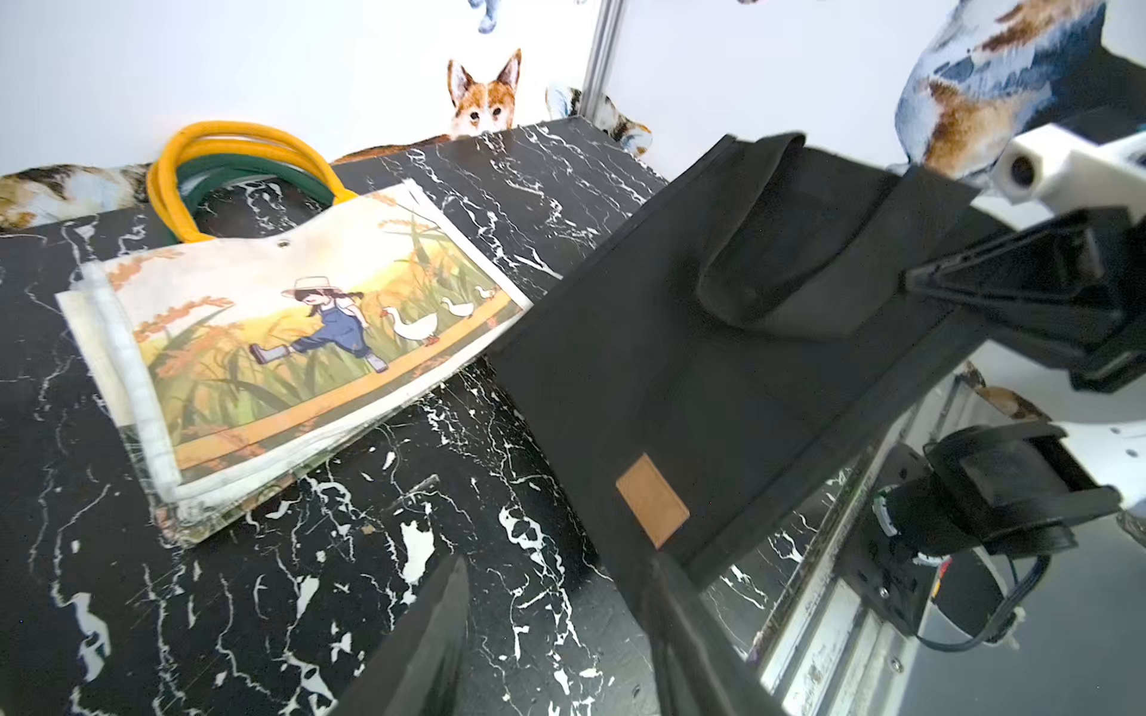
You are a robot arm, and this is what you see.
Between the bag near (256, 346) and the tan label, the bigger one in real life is the bag.
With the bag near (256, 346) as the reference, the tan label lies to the right in the picture.
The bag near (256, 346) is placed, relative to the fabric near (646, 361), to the left in this shot.
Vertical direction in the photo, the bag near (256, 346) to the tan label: down.
